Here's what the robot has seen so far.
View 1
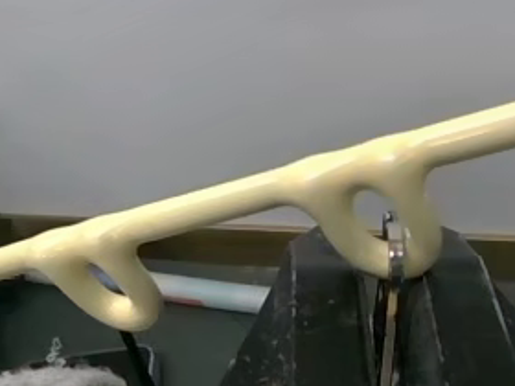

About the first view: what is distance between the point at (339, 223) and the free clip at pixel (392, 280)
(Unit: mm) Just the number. 9
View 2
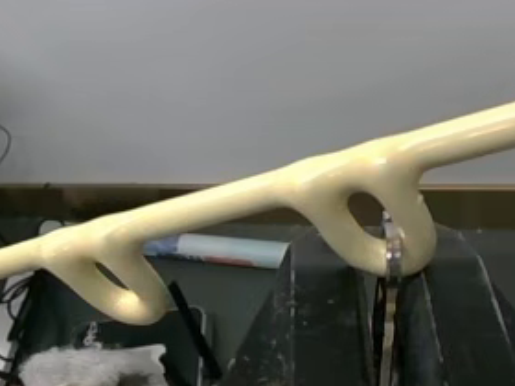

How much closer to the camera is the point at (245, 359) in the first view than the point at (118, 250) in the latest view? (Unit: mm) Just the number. 23
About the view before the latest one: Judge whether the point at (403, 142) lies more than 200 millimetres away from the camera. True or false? False.
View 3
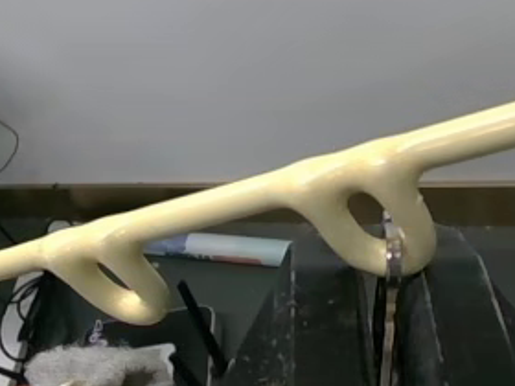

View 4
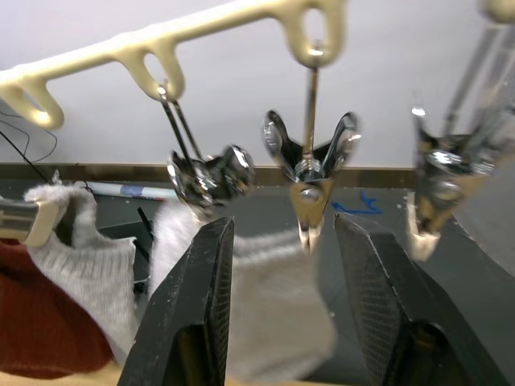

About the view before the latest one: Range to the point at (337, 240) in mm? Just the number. 78
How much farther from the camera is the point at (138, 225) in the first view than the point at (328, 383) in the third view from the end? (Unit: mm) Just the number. 23
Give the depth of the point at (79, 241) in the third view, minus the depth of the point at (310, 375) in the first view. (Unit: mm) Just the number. 28
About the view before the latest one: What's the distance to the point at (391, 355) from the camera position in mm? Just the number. 75
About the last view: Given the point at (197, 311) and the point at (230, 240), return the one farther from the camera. point at (230, 240)
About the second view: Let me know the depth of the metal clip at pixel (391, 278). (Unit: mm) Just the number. 78
